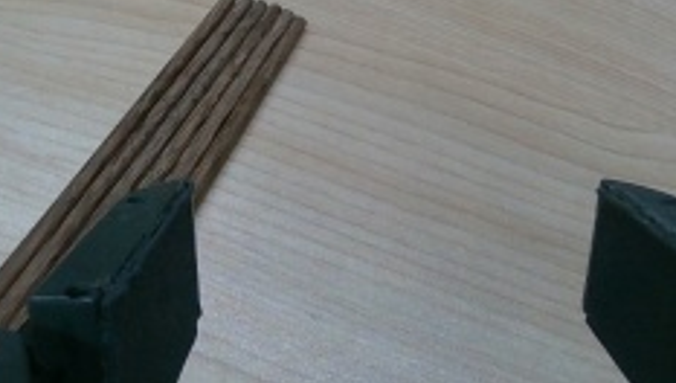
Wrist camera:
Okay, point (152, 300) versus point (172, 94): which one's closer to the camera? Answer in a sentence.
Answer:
I'd say point (152, 300).
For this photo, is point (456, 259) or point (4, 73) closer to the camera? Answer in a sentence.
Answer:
Point (456, 259) is in front.
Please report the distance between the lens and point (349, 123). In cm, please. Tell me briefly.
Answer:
19.3 centimetres or so.
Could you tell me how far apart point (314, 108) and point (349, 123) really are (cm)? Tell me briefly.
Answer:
Roughly 1.2 centimetres in a straight line.
